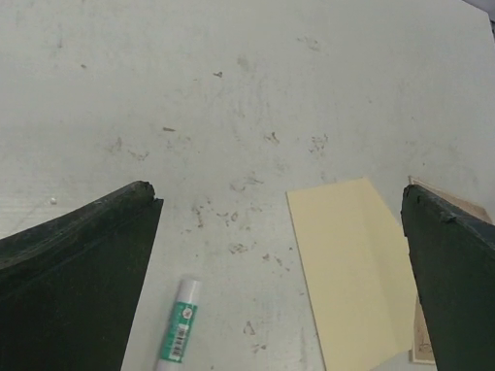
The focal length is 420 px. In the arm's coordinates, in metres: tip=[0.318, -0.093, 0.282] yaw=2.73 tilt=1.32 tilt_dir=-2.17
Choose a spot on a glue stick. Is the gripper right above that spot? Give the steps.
Glue stick: pixel (183, 312)
Where the gripper would land: (103, 257)
Error right in the image ≈ 0.071 m
Error up in the image ≈ -0.043 m
Image right, in the arm's axes = (cos(yaw), sin(yaw)) = (cos(2.73), sin(2.73)) = (-0.916, 0.400)
Image up, in the arm's axes = (-sin(yaw), cos(yaw)) = (-0.400, -0.916)
Move = error right · image right + error up · image up = 0.071 · (-0.916, 0.400) + (-0.043) · (-0.400, -0.916) = (-0.048, 0.068) m
Goal = tip + move = (0.318, -0.093) + (-0.048, 0.068) = (0.270, -0.025) m
Length of the move = √((-0.048)² + 0.068²) = 0.083 m
Lined up (within 0.02 m)? 0.083 ≥ 0.02, so no
